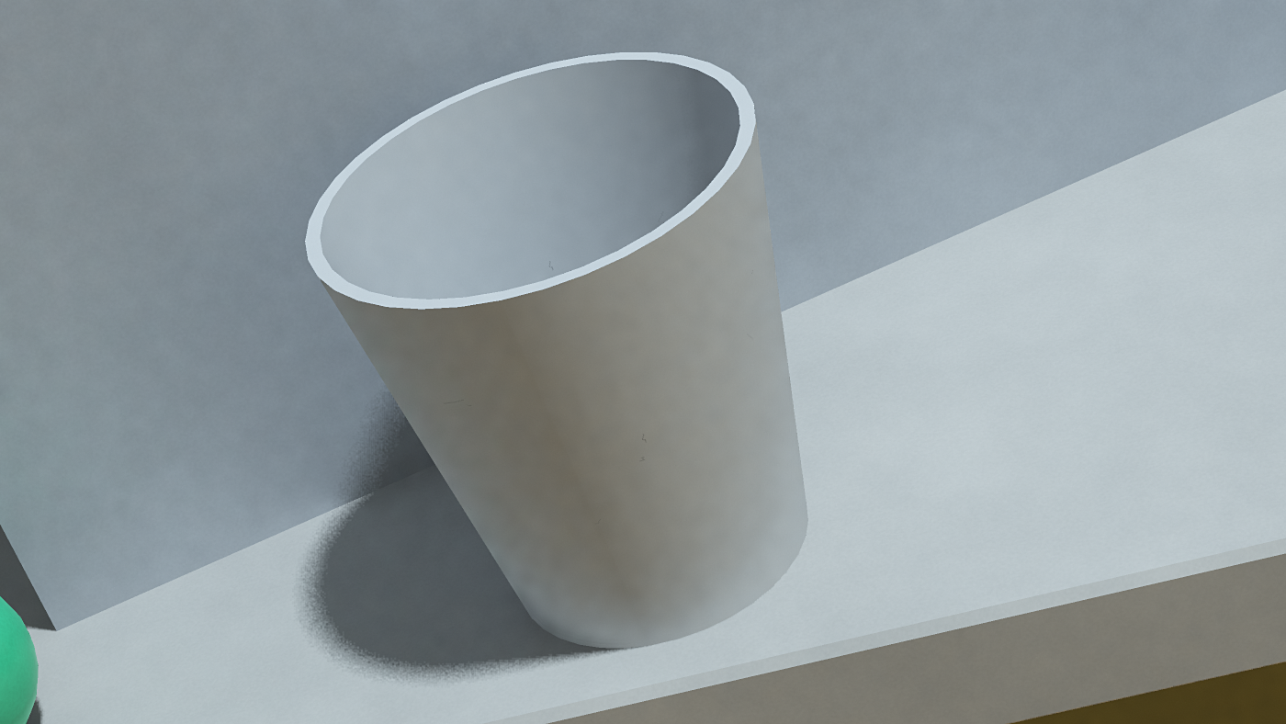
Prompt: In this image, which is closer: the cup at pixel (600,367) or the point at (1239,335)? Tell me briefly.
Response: Should be the cup at pixel (600,367).

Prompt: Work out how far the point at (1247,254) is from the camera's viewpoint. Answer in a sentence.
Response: The point at (1247,254) sits about 572 millimetres away.

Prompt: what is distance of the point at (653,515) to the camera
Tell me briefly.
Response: 497 millimetres from the camera.

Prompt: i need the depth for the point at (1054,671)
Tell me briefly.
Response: About 506 millimetres from the camera.

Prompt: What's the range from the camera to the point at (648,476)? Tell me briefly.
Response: About 490 millimetres from the camera.

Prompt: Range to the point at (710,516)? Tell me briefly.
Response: Close to 503 millimetres.

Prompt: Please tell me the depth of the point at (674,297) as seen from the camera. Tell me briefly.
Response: Maybe 470 millimetres.

